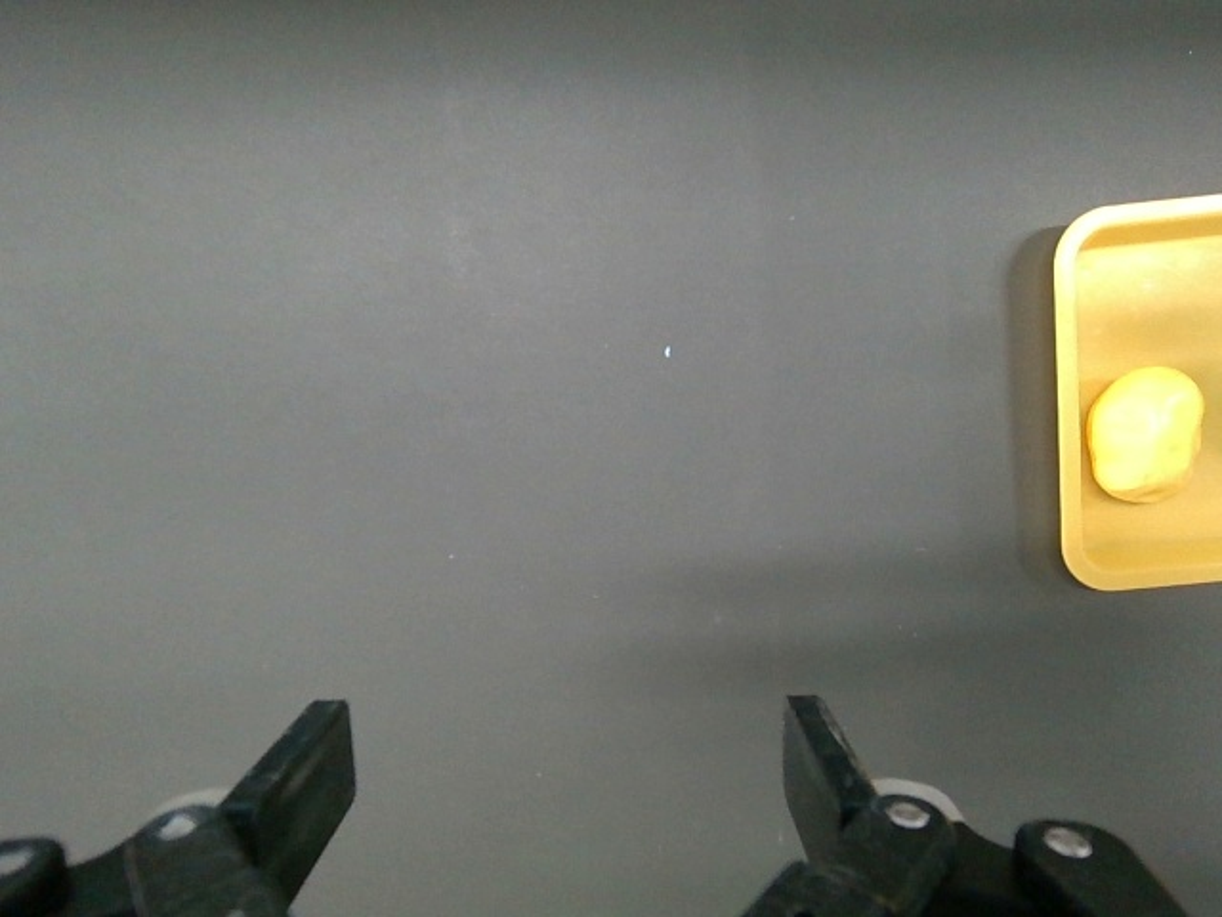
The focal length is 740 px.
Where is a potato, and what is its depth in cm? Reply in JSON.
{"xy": [1144, 432], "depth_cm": 47.9}
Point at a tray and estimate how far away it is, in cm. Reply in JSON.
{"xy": [1146, 554], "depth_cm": 52.9}
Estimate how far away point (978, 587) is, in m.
0.545
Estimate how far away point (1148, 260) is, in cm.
51.4
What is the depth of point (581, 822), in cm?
57.0
